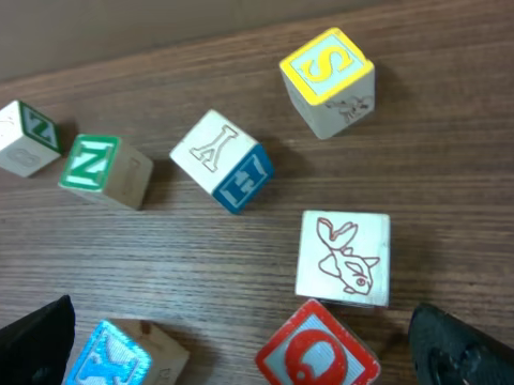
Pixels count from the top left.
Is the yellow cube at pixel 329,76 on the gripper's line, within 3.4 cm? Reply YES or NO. NO
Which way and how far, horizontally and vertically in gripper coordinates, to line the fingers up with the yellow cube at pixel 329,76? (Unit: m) Move the gripper 0.035 m right and 0.055 m up.
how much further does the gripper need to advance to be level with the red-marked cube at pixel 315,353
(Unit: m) About 0.006 m.
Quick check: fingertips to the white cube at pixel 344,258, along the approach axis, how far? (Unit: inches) Around 1.0 in forward.
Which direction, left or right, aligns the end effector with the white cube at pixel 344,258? Right, judging by the image.
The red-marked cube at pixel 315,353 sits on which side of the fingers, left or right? For the red-marked cube at pixel 315,353, it's right.
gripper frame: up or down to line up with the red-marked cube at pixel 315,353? Move the gripper down.
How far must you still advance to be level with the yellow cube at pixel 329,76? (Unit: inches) 3.0 in in the pointing direction.
